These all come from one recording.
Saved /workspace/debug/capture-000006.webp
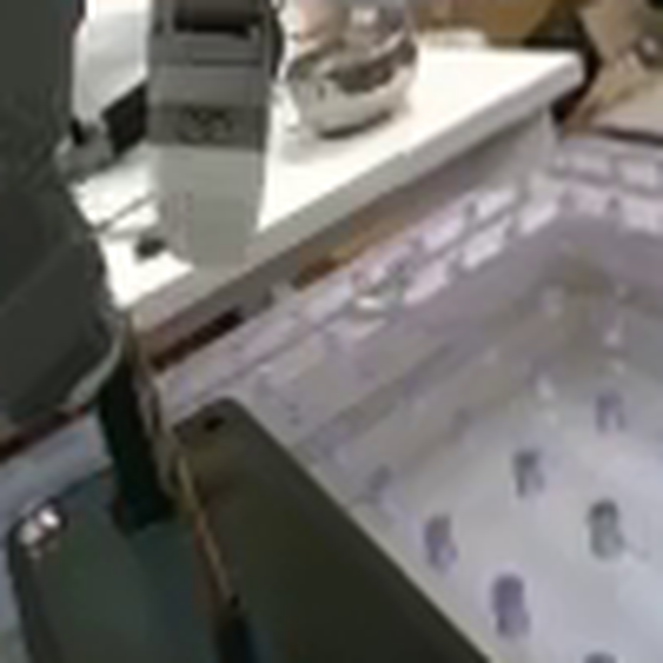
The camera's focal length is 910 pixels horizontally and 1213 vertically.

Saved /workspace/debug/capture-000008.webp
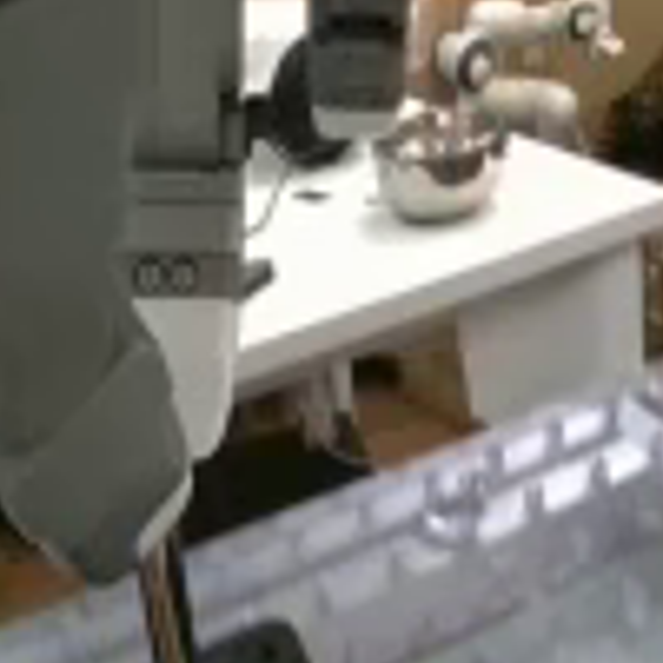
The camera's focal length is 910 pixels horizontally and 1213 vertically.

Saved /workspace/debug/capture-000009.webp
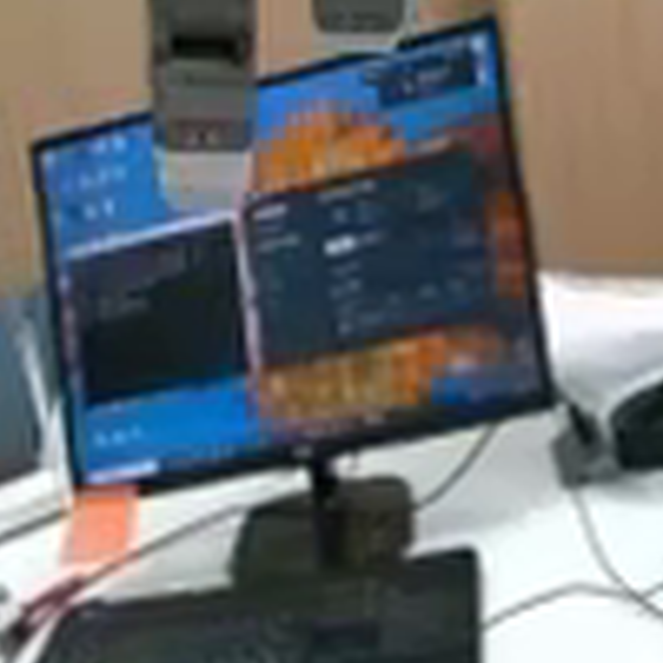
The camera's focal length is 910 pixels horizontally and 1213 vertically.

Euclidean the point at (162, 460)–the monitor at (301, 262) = 23.1 cm.
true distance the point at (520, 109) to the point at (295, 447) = 177.0 cm.
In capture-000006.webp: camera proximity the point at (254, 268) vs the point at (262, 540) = The point at (262, 540).
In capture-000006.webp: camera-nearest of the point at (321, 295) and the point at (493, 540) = The point at (493, 540).
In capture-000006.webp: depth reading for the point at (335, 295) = 32.3 cm.
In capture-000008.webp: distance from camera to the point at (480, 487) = 31.3 cm.
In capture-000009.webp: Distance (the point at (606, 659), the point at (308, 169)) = 47.7 cm.
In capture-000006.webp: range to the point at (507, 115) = 69.9 cm.
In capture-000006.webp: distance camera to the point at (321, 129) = 74.7 cm.
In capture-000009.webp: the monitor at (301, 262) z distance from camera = 100.4 cm.
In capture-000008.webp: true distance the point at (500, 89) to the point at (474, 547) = 244.6 cm.
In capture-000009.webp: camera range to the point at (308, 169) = 99.7 cm.
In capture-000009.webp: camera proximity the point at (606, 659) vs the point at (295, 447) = The point at (606, 659).
